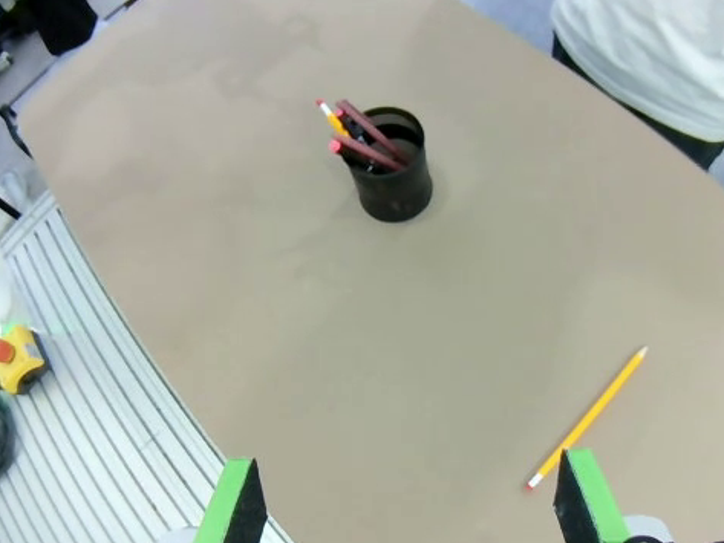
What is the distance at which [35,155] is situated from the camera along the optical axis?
2.520 ft

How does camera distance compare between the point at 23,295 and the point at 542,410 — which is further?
the point at 23,295

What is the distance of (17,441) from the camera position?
0.745 meters

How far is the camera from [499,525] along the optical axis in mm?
466

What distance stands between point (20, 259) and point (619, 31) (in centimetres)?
102.7

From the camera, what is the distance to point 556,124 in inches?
23.94

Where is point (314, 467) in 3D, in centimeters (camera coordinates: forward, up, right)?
(51.9, -19.1, -4.8)

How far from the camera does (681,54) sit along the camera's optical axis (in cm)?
59.3

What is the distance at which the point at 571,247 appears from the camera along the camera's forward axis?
55.1cm

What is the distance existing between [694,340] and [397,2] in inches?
23.11

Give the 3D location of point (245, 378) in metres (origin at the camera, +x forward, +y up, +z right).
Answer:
(0.566, -0.111, -0.123)

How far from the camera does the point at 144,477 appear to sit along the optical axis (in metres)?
0.687

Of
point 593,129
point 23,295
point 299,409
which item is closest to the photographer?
point 299,409

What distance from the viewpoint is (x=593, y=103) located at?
2.002ft

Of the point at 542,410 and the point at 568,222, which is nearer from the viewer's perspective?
the point at 542,410

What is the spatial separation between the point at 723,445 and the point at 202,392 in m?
0.542

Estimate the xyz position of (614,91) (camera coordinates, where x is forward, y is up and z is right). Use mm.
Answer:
(734, 273, 367)

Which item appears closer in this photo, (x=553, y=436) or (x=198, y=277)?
(x=553, y=436)

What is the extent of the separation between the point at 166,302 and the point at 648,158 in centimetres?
58.1

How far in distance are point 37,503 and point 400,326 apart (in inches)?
24.96

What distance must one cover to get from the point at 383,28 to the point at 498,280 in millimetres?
395

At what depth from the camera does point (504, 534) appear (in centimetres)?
46.2

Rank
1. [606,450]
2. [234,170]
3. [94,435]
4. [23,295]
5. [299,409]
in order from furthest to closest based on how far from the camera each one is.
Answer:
[23,295] > [94,435] > [234,170] > [299,409] > [606,450]
